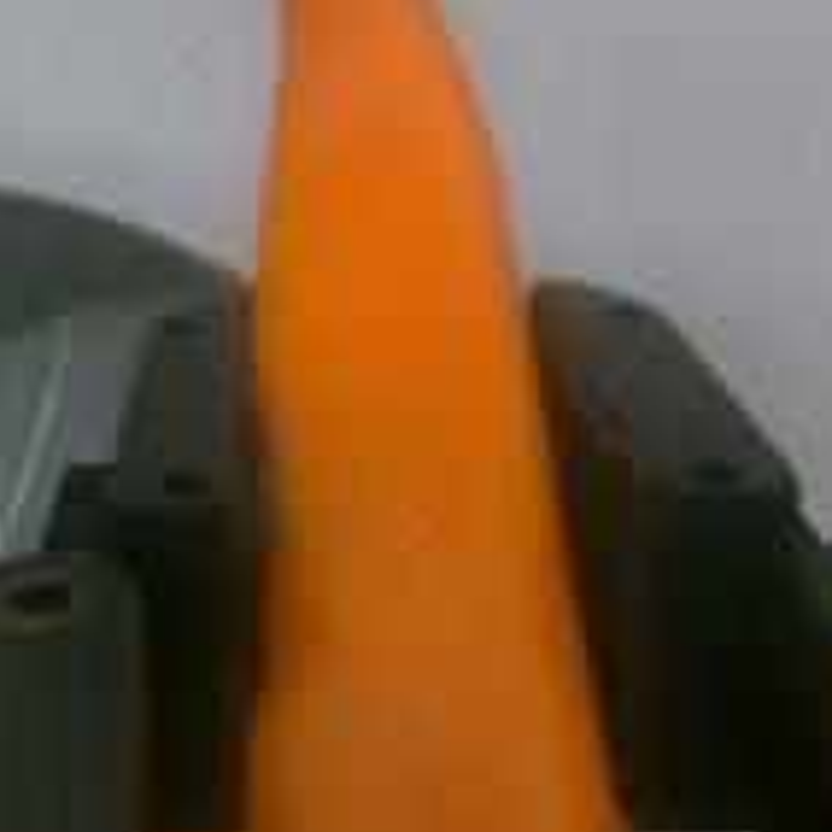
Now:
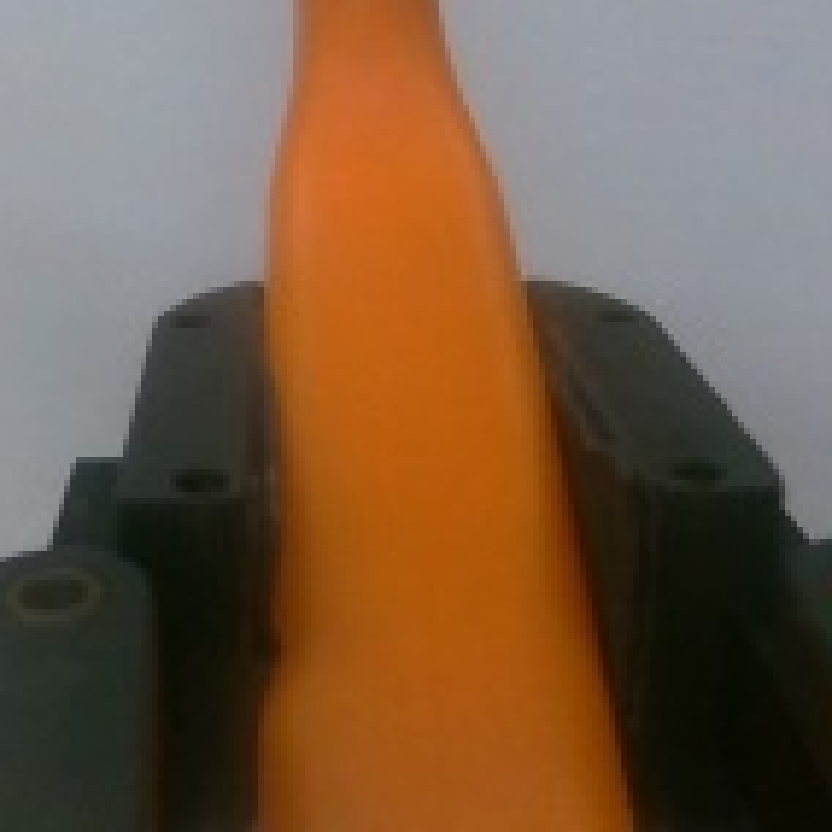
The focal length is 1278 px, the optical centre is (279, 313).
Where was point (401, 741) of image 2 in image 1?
moved
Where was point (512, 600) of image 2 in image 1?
moved
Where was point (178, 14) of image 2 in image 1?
out of view
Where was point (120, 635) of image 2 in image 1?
on the gripper
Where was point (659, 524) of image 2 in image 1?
on the gripper
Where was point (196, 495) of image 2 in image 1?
on the gripper
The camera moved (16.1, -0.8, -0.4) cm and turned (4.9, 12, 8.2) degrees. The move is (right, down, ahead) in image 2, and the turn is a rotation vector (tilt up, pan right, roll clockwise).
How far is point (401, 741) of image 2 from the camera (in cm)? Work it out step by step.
In image 1: it moved, so can't triangulate
Depth ≈ 7.5 cm
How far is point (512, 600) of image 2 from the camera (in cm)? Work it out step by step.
In image 1: it moved, so can't triangulate
Depth ≈ 8.1 cm
